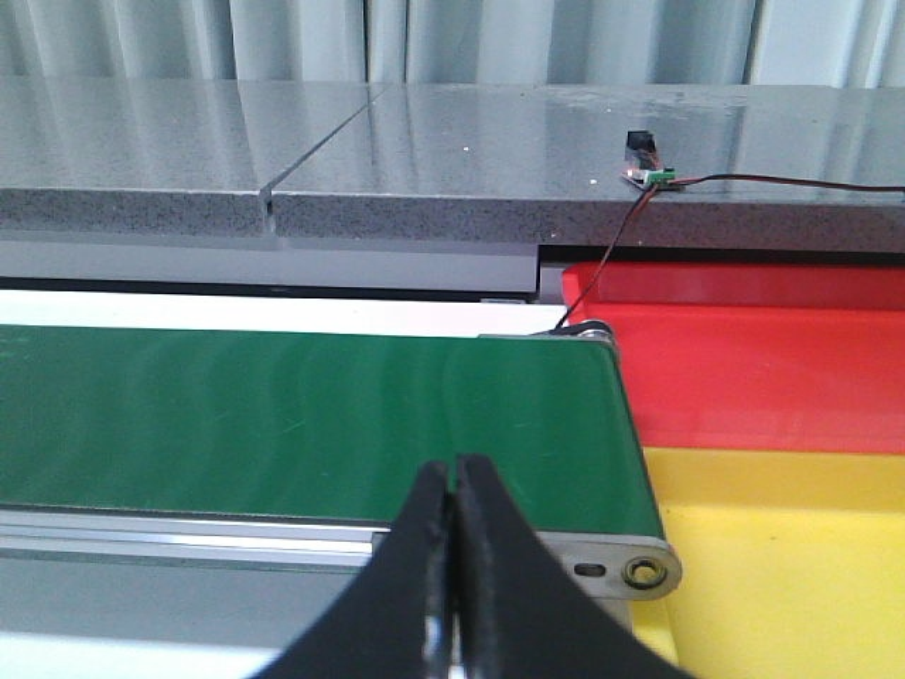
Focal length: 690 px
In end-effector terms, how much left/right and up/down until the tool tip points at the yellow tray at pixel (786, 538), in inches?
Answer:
Jog 6.4 in right and 6.0 in down.
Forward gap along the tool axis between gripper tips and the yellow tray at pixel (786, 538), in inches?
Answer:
Roughly 7.6 in ahead of the tips.
